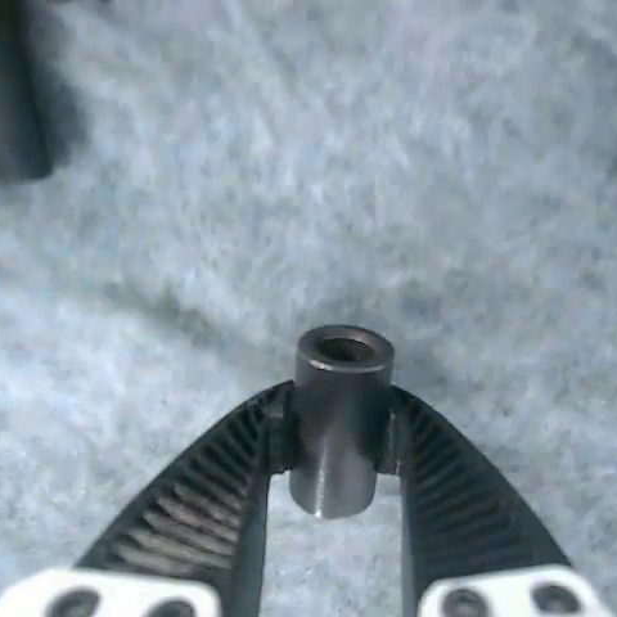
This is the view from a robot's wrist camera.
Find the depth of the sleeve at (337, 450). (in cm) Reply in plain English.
Along the camera's viewing axis, the sleeve at (337, 450) is 11.0 centimeters out.

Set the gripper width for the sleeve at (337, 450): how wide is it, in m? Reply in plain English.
The breadth of the sleeve at (337, 450) is about 0.018 meters.

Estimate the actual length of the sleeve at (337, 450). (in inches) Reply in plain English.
Taking its longest dimension, the sleeve at (337, 450) measures about 1.5 inches.

